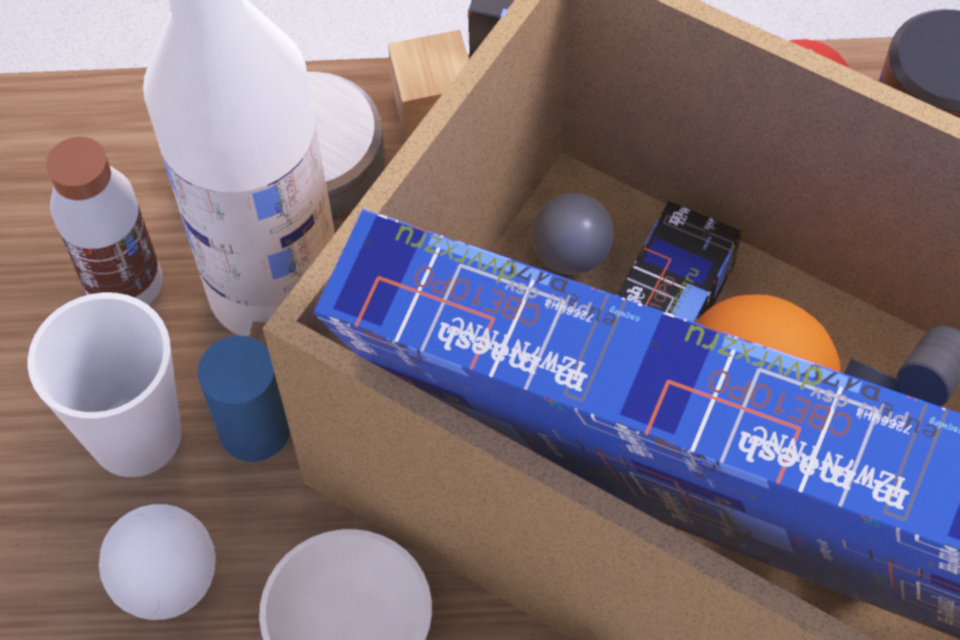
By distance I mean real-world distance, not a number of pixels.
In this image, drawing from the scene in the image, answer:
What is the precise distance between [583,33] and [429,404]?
0.256m

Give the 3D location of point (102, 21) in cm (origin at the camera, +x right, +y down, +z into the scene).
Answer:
(-40.6, -32.1, 183.5)

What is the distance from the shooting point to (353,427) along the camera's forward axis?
78.4cm

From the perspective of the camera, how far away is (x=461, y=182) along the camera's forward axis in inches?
33.80

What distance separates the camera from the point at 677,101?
2.918ft

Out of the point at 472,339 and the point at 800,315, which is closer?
the point at 472,339

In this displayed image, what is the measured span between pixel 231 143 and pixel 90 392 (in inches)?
7.56

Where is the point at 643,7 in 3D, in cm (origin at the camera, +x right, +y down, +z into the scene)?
(8.1, -15.4, 84.3)

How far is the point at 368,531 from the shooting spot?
856 mm

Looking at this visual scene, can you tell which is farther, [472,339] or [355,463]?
[355,463]

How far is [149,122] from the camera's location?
1011 mm

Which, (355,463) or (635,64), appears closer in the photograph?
(355,463)

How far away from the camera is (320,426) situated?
0.809 metres

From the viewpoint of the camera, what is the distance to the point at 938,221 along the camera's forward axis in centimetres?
84.7

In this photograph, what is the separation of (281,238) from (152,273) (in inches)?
4.65

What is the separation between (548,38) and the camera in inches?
34.37

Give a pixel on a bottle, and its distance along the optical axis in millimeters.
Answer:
(101, 222), 871 millimeters

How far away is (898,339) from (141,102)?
1.513ft
